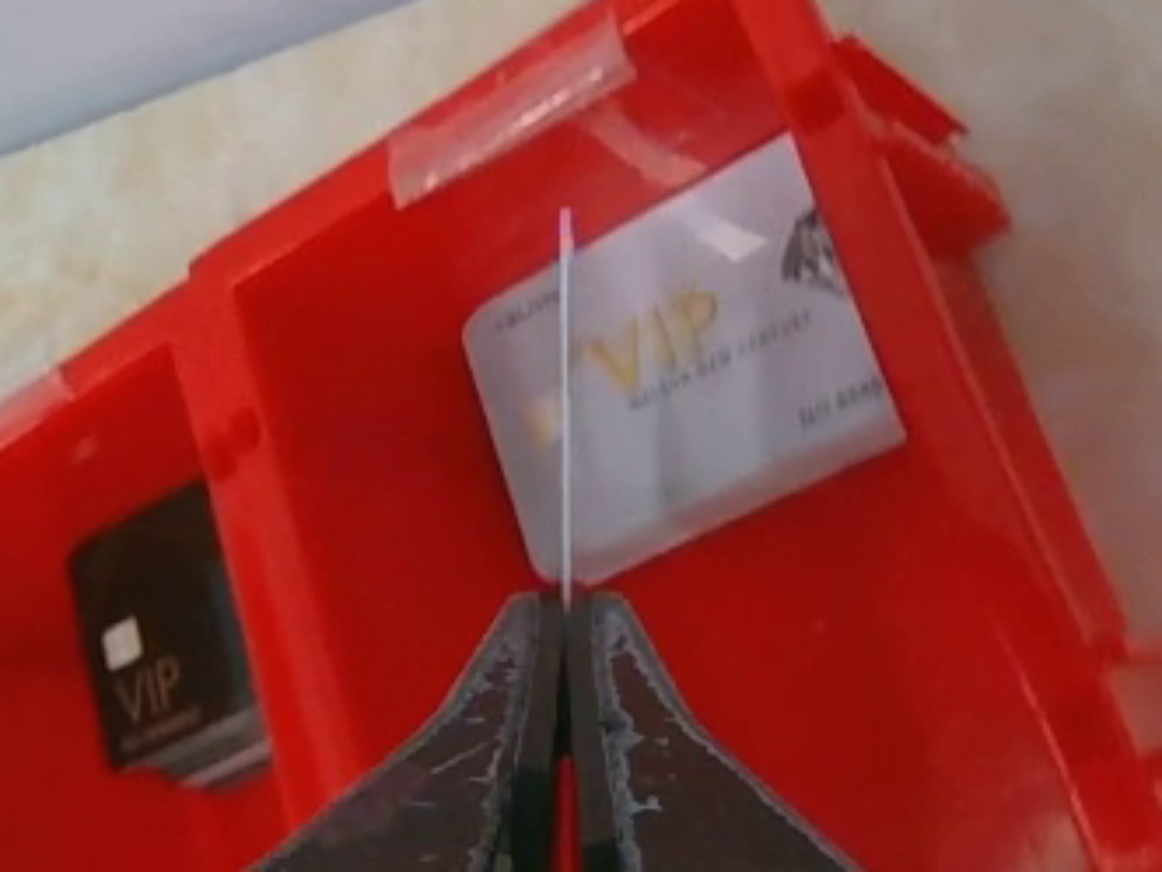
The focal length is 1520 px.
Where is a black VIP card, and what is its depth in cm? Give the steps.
Pixel: (162, 632)
Edge pixels: (134, 512), (194, 782)
Apparent span = √((194 − 134)² + (782 − 512)²) = 277 px
True span ≈ 6.1 cm
Depth = focal length × true span ÷ apparent span = 1520 × 6.1 ÷ 277 = 33.5 cm
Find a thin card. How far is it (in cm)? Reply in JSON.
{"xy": [565, 386], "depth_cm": 28.0}
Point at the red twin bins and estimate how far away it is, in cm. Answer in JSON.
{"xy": [1086, 719], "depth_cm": 17.8}
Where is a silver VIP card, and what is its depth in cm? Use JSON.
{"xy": [719, 386], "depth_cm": 26.5}
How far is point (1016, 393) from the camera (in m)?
0.252
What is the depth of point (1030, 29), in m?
0.270
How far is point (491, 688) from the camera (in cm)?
11.1
